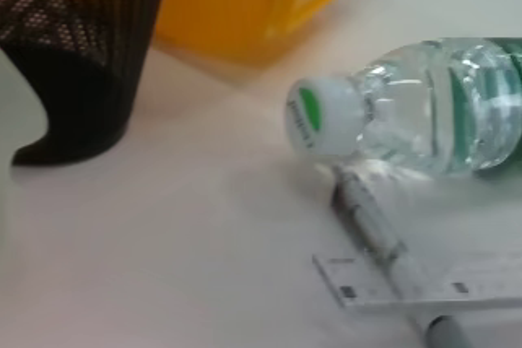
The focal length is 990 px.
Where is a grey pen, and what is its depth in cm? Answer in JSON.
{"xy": [446, 342], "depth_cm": 33.6}
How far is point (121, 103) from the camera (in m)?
0.379
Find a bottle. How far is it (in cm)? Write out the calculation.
Pixel: (454, 104)
Edge pixels: (445, 39), (448, 173)
Size in the image = √((448 − 445)² + (173 − 39)²) = 134 px
Real size ≈ 5.9 cm
Depth = focal length × real size ÷ size in the image = 990 × 5.9 ÷ 134 = 43.6 cm
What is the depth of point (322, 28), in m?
0.552
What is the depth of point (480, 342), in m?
0.356
